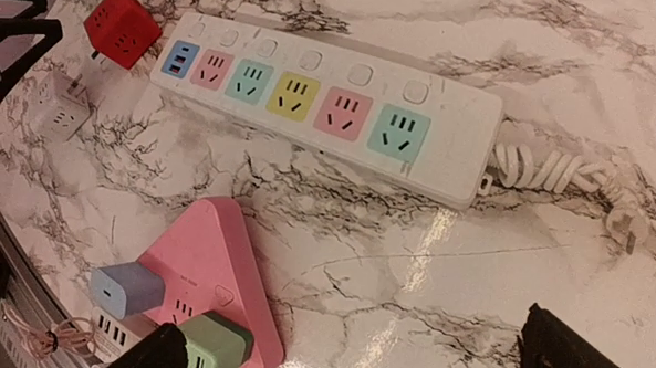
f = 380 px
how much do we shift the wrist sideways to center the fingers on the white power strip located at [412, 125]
right by 0.044 m

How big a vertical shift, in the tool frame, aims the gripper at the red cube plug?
up by 0.057 m

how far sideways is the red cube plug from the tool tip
left by 0.230 m

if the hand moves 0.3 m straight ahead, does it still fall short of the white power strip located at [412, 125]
nope

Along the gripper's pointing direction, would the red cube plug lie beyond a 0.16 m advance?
yep

